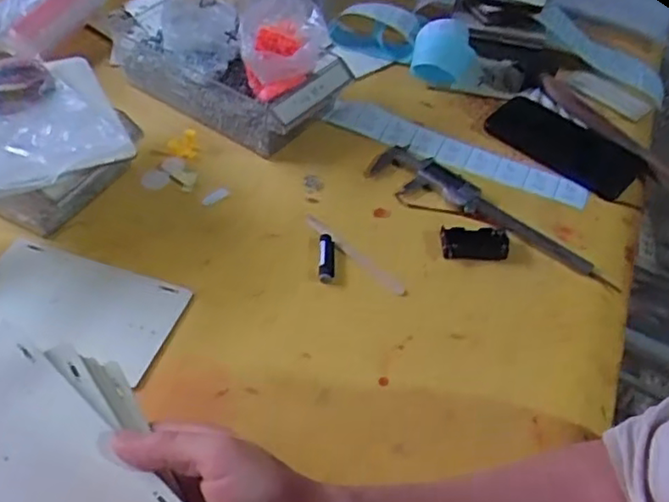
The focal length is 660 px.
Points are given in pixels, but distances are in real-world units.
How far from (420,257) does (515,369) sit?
139 mm

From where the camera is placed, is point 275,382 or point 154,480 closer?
point 154,480

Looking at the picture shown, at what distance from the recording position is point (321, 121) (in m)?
0.73

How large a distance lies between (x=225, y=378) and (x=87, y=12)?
1.954ft

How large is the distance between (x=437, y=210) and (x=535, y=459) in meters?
0.29

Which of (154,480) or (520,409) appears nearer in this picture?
(154,480)

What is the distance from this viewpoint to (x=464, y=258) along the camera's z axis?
60.1 centimetres

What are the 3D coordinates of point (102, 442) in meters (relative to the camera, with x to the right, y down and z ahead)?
(-0.132, 0.109, 0.374)

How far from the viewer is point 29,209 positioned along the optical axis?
58.0cm

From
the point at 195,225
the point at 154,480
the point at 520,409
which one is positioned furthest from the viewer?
the point at 195,225

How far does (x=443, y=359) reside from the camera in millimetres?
529

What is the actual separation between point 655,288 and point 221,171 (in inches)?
30.06

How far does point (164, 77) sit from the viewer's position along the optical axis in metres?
0.71

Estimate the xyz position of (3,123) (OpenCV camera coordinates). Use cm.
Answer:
(-28.4, -11.0, 56.5)

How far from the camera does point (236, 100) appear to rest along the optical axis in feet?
2.19

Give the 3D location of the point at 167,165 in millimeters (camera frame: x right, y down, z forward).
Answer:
(-169, -86, 666)

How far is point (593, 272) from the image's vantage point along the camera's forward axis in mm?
600

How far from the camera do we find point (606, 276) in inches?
23.60

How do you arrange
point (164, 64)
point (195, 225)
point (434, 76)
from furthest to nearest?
point (434, 76) > point (164, 64) > point (195, 225)

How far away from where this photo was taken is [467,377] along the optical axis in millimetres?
516

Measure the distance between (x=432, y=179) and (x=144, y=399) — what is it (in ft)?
1.15

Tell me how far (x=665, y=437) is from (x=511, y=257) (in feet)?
0.83

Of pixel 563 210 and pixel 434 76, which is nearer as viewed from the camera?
pixel 563 210
